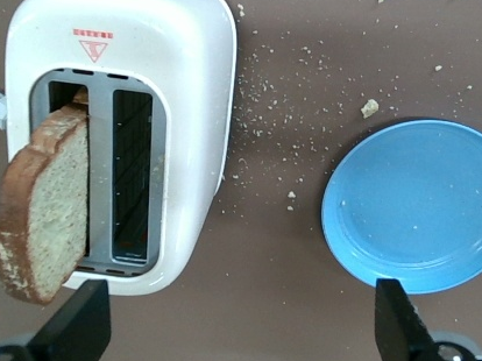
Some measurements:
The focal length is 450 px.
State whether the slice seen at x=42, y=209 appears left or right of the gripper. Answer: left
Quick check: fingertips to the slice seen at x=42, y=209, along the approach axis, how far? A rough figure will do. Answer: roughly 9 cm
